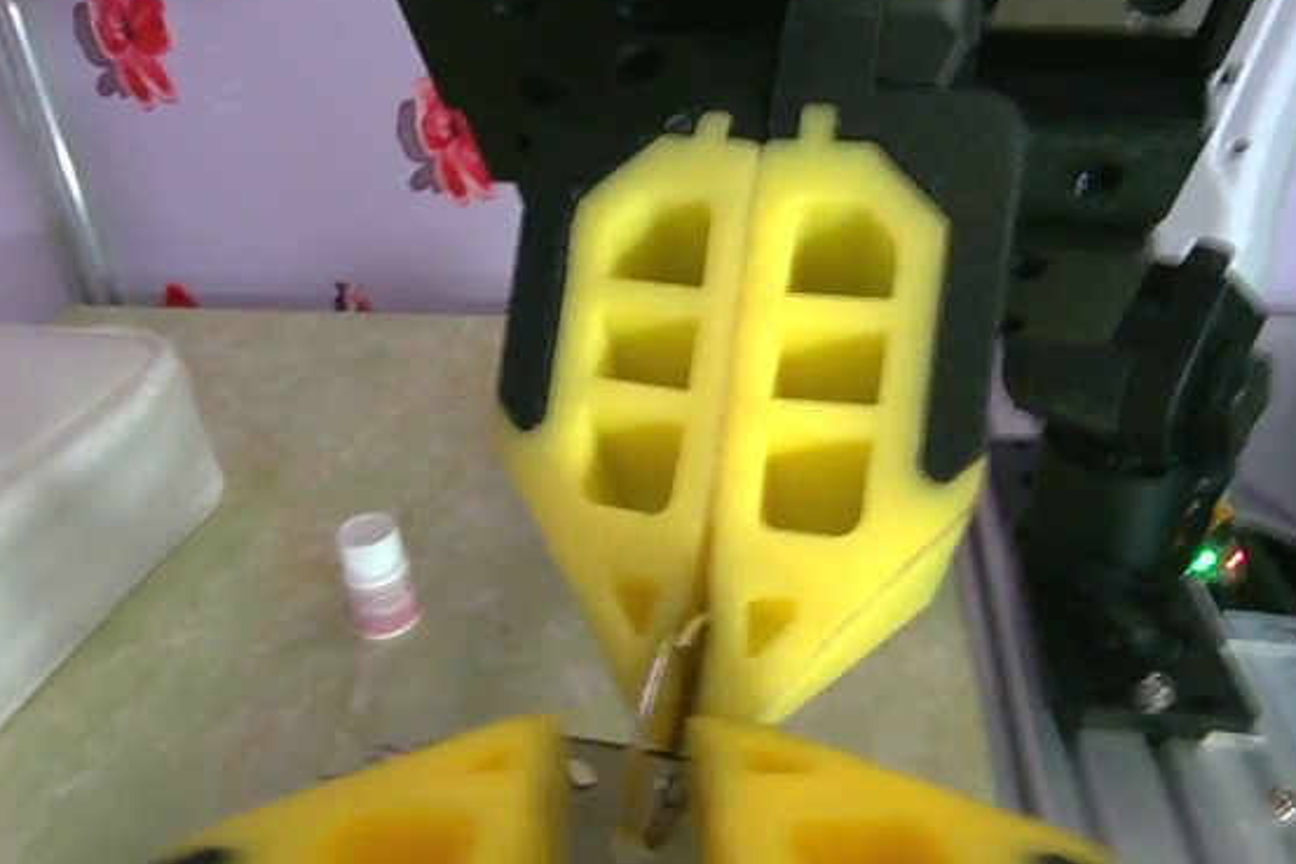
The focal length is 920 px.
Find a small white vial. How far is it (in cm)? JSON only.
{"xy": [373, 560], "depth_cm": 38.8}
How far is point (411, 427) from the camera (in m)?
0.573
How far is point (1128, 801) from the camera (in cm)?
31.5
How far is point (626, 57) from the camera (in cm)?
11.4
